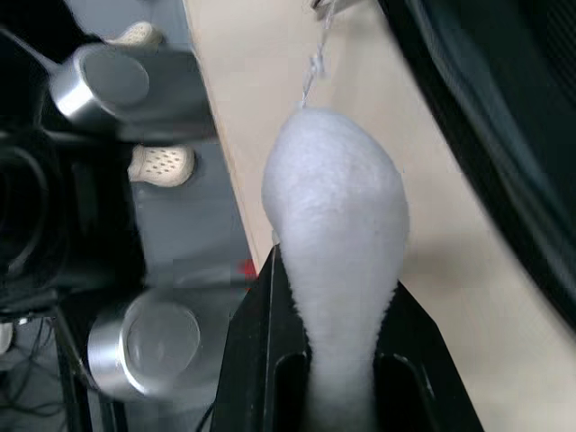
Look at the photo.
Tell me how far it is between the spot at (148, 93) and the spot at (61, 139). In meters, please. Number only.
0.086
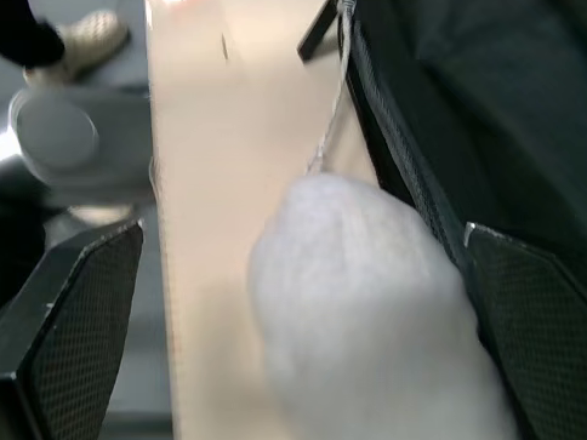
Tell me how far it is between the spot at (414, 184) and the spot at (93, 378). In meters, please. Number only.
0.085
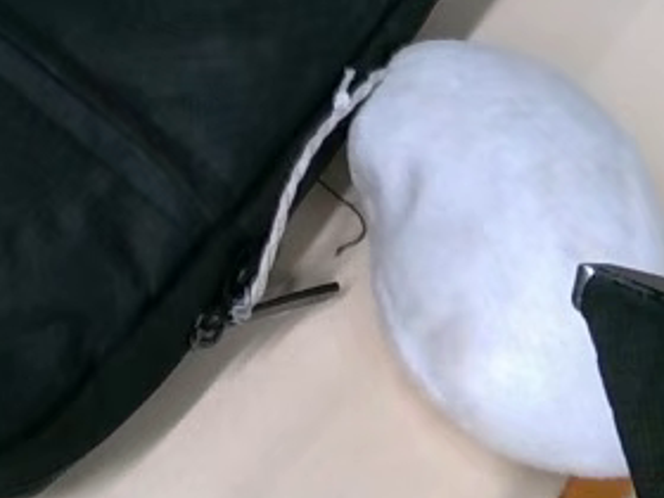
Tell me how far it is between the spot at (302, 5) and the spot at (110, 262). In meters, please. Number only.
0.069
